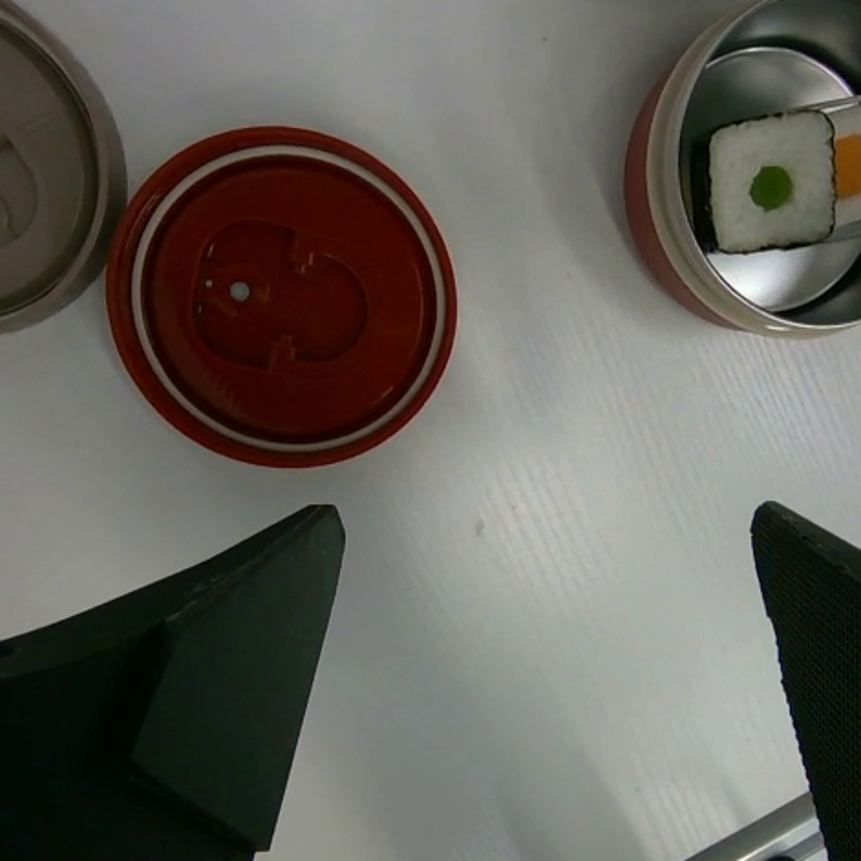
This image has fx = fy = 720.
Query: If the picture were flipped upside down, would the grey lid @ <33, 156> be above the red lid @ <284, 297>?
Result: no
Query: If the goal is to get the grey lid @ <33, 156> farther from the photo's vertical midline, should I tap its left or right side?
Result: right
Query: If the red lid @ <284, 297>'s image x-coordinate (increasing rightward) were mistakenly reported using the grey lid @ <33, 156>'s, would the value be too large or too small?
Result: too small
